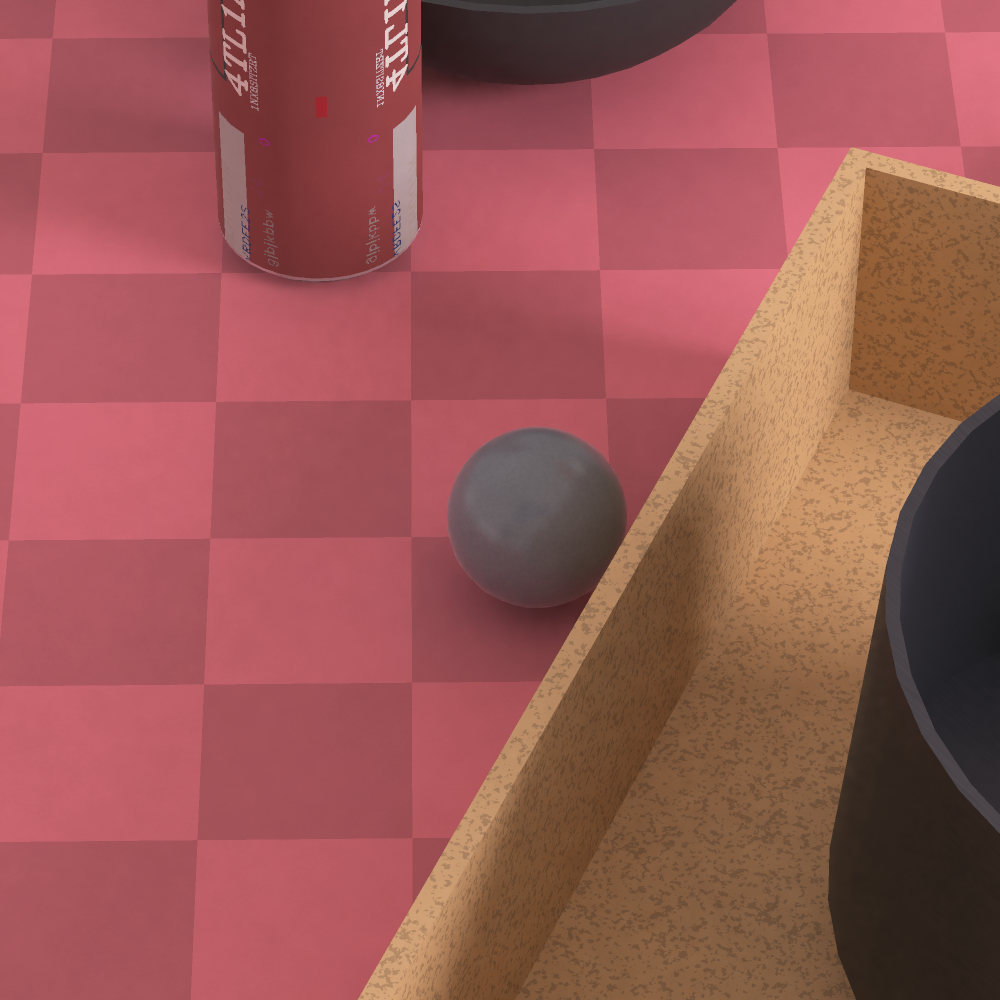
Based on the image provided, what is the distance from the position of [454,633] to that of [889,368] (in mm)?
133

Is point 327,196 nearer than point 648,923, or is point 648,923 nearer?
point 648,923

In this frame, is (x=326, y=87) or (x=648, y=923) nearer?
(x=648, y=923)

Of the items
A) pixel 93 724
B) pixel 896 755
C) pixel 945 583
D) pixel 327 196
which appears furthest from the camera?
pixel 327 196

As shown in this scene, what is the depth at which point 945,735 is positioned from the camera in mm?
1018

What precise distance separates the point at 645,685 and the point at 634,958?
63 millimetres

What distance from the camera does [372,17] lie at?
1.11 m

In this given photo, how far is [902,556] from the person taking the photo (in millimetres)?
930

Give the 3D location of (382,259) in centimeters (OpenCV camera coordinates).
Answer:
(-3.0, -6.2, 116.9)

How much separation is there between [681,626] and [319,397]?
0.14 meters

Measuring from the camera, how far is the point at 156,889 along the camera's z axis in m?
1.02

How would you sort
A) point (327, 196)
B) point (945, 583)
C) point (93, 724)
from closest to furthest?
point (945, 583) < point (93, 724) < point (327, 196)

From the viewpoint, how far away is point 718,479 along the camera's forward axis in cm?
103.9

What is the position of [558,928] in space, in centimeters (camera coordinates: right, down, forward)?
(1.3, 9.5, 101.3)

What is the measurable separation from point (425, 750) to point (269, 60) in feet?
0.60

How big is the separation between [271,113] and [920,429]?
7.03 inches

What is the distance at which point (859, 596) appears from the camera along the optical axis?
1.09 meters

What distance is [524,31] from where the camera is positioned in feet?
3.84

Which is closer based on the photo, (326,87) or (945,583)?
(945,583)

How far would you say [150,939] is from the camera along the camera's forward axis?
3.327 ft

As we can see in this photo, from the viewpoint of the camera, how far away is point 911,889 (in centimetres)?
92.7

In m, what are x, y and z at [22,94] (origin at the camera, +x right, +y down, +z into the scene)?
(-0.128, -0.109, 1.227)

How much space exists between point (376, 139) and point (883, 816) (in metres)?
0.28
